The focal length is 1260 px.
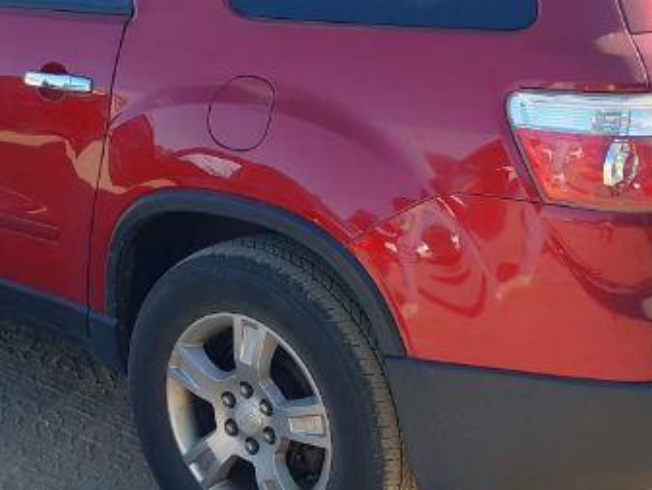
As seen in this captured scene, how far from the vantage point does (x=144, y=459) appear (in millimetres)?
3715

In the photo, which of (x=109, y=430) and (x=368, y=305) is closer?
(x=368, y=305)

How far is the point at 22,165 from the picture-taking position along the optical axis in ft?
11.4

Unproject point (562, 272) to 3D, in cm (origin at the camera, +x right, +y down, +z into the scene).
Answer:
(47, 5, 255)

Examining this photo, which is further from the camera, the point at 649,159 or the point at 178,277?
the point at 178,277

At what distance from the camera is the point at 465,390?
2709 millimetres

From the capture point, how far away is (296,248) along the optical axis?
296 cm

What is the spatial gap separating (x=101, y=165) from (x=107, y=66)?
0.84 ft

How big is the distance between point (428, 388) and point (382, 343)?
140 millimetres

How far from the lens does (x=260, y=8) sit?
9.73 ft

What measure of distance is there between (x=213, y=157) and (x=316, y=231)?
1.12ft

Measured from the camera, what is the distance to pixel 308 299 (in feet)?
9.37

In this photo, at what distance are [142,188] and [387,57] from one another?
790 mm

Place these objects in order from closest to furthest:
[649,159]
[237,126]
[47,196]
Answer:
[649,159], [237,126], [47,196]

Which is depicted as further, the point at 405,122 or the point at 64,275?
the point at 64,275

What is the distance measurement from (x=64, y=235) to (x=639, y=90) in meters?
1.67

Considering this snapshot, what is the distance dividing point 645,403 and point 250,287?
0.91 metres

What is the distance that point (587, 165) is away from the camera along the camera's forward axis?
250cm

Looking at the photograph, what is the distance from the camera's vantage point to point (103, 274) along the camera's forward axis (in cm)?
339

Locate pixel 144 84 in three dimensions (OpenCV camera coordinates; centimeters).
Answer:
(-45, -40, 312)

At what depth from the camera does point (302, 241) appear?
9.35ft

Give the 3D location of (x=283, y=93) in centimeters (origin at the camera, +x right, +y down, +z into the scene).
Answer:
(-10, -34, 285)

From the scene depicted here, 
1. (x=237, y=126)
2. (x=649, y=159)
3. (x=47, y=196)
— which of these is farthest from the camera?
(x=47, y=196)
